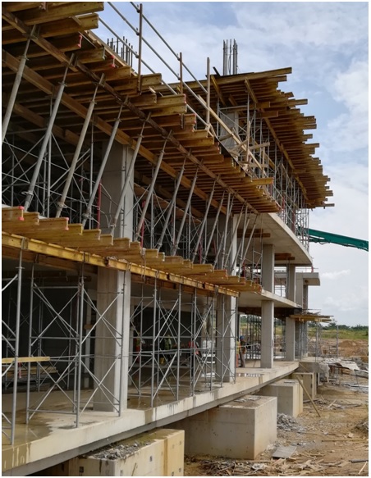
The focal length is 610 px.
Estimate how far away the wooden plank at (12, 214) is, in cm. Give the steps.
Opposite edges: (1, 213), (23, 213)
Real span ≈ 31.1 cm
Span in pixels = 23 - 1 = 22 px
Distance = focal length × real span / span in pixels = 610 × 31.1 / 22 = 862.3 cm
